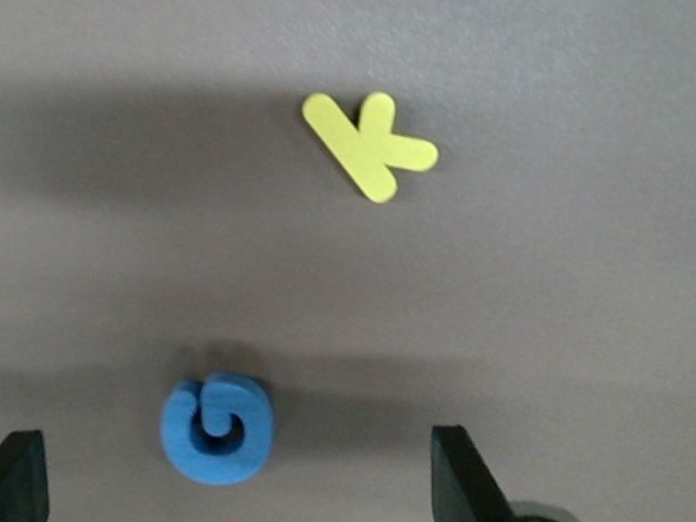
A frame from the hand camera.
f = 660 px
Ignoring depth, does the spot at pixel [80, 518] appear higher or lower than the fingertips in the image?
Lower.

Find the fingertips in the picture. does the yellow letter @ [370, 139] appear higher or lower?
Higher.

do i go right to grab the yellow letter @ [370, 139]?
Yes.

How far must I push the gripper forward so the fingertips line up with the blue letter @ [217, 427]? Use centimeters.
Roughly 2.1 cm.

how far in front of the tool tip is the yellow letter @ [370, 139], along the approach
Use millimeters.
Roughly 17 mm.

